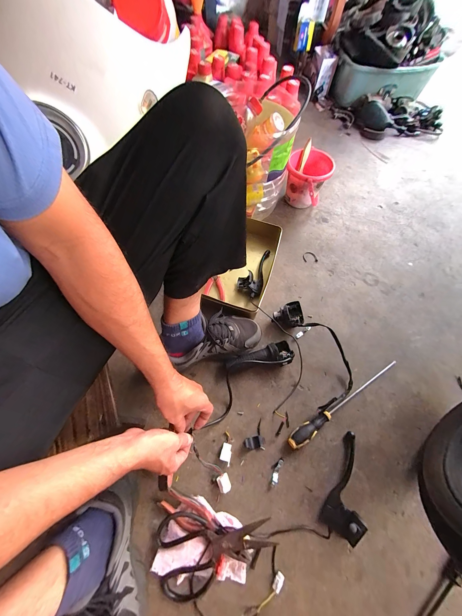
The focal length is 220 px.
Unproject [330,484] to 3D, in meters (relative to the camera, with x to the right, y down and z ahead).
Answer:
(0.210, 0.371, 0.470)

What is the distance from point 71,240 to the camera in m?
0.233

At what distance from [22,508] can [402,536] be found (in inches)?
25.15

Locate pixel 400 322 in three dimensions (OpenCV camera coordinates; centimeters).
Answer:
(48.1, 4.2, 63.5)

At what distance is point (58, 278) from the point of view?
260 millimetres

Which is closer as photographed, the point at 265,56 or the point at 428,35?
the point at 265,56

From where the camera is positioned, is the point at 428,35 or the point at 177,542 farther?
the point at 428,35

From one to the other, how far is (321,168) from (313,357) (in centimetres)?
60.3

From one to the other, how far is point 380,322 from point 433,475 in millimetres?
350

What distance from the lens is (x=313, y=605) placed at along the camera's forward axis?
1.309 feet

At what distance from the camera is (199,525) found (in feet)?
1.401

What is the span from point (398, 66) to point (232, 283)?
119.0 cm

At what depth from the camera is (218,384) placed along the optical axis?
553mm

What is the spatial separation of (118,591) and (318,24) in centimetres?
193.2

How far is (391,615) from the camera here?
398 mm

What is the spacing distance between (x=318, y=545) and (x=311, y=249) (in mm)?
728

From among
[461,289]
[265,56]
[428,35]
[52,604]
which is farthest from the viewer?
[428,35]

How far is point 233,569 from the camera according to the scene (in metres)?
0.414

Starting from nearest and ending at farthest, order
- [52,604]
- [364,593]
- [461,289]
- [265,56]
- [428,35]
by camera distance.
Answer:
[52,604]
[364,593]
[461,289]
[265,56]
[428,35]

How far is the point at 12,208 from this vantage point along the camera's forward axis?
0.188 m

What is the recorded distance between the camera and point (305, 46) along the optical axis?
1044 millimetres

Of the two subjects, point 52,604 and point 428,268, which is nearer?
point 52,604

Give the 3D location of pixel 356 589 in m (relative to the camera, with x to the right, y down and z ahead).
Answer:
(0.230, 0.514, 0.409)
